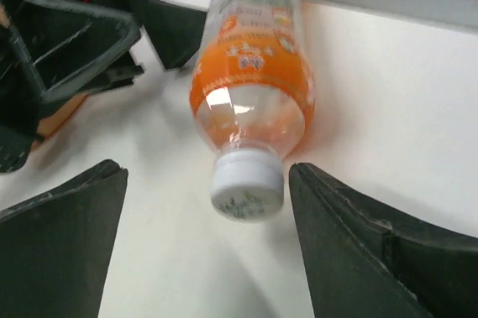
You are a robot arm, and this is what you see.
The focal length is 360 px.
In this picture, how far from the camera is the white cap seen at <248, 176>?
Looks like 0.129m.
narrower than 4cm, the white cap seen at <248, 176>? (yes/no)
yes
